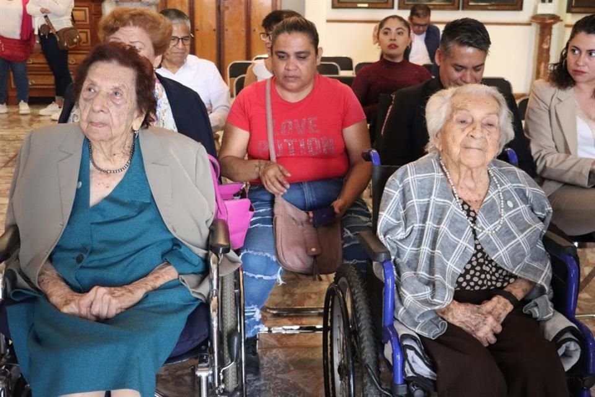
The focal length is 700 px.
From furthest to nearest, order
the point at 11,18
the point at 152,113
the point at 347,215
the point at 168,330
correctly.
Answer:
the point at 11,18 > the point at 347,215 > the point at 152,113 > the point at 168,330

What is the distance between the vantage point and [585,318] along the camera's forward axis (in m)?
3.01

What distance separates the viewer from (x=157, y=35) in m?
2.62

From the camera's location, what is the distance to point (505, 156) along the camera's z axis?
7.95 ft

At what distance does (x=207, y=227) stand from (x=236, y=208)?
0.19 meters

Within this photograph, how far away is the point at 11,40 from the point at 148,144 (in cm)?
700

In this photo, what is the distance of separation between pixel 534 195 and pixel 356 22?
780 cm

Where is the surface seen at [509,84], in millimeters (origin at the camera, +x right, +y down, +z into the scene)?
(1163, -626, 3840)

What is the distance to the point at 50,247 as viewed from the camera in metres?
1.92

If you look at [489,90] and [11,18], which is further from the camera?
[11,18]

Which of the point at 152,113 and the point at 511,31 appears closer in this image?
the point at 152,113

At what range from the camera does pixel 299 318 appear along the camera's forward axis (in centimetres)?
308

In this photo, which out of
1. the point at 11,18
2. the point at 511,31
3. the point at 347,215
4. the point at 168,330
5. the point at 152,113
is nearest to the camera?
the point at 168,330

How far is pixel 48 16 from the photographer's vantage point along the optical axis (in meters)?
7.90

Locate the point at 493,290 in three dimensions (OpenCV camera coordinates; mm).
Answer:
(562, 264, 2008)

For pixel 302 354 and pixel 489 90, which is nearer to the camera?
pixel 489 90

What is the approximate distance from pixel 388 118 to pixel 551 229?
33.9 inches

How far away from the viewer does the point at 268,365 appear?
2660mm

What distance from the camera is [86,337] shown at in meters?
1.70

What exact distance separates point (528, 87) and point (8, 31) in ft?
22.9

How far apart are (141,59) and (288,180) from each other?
0.84m

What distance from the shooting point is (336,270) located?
2.44 meters

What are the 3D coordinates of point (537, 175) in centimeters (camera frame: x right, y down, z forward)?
(96, -9, 280)
